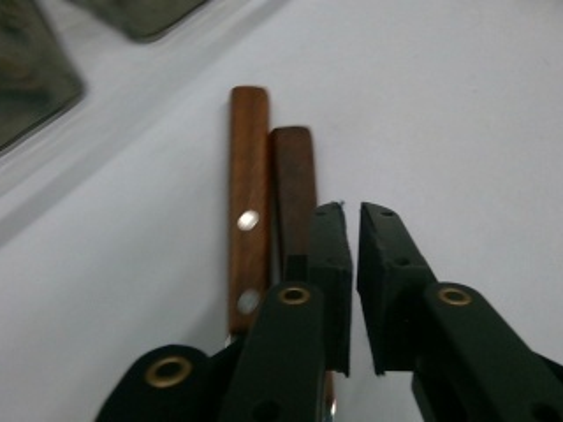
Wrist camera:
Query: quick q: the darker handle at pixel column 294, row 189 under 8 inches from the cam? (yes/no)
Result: Yes
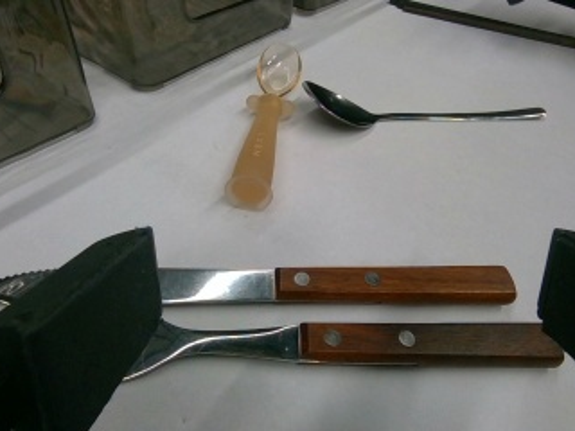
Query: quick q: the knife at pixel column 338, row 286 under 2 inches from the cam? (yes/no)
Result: No
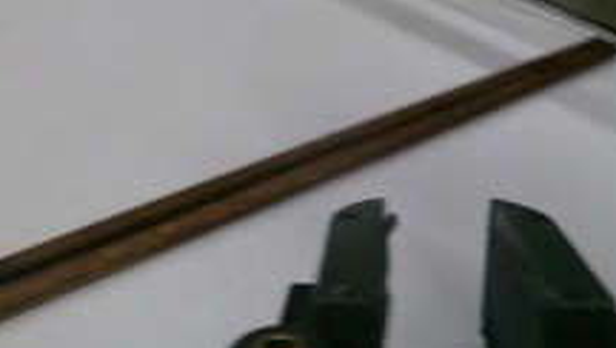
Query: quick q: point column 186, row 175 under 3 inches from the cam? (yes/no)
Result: No
